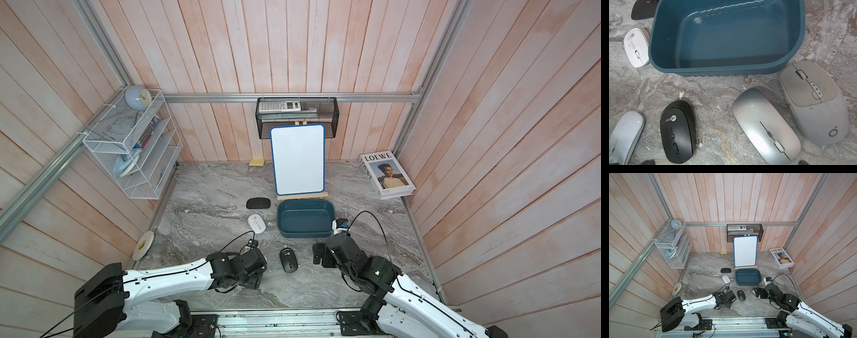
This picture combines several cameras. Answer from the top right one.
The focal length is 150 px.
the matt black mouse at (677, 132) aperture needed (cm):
5.9
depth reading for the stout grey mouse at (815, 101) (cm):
18.8
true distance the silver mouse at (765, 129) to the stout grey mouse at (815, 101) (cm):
7.2
